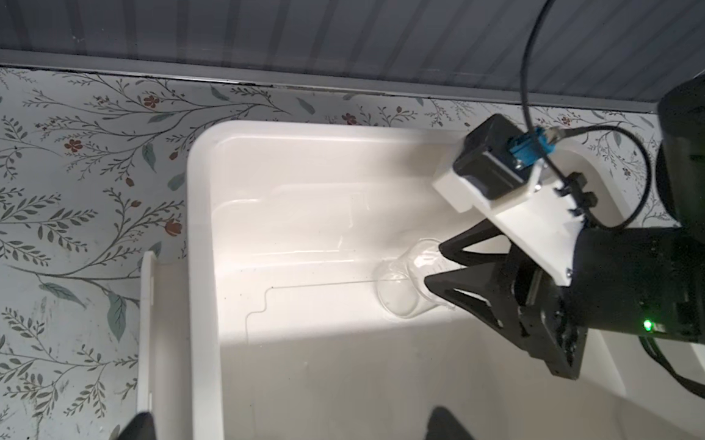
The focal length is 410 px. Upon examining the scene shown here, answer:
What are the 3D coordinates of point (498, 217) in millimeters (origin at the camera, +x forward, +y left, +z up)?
(247, -80, 2)

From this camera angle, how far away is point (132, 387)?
30.9cm

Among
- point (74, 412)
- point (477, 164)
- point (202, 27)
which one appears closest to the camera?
point (477, 164)

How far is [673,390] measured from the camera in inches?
12.45

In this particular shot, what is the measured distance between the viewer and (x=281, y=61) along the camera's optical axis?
53.1 cm

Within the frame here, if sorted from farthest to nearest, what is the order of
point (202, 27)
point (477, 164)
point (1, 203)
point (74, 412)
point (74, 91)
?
point (202, 27)
point (74, 91)
point (1, 203)
point (74, 412)
point (477, 164)

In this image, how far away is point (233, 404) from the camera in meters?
0.332

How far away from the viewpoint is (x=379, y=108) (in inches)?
21.66

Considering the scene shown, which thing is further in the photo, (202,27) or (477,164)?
(202,27)

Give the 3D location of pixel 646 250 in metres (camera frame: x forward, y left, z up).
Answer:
(0.244, -0.152, -0.014)

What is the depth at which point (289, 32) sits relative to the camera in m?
0.493

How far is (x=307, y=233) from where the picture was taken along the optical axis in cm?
36.6

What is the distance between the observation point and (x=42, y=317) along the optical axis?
0.302 metres

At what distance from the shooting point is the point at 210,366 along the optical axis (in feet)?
0.599

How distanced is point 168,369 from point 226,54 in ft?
1.334

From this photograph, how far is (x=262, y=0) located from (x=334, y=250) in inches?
10.86

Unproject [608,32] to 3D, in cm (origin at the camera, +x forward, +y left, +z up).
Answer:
(64.6, -36.3, 25.6)

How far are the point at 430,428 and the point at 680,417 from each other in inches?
11.80

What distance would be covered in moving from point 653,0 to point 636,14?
0.022 m

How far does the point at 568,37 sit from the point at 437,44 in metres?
0.199

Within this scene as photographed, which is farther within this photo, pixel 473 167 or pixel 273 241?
pixel 273 241

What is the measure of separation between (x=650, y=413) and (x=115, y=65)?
57.1 centimetres

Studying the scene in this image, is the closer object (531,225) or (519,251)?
(531,225)
